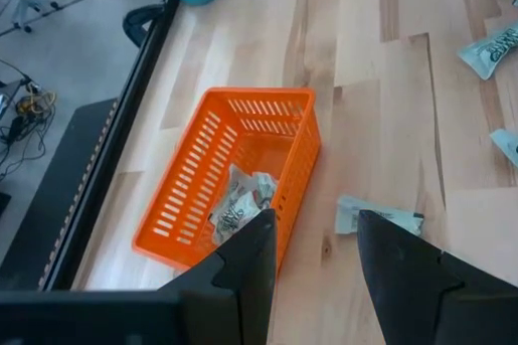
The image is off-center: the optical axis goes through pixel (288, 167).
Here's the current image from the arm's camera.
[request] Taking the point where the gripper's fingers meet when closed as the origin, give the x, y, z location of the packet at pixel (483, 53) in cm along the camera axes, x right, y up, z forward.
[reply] (14.3, 10.8, 14.5)
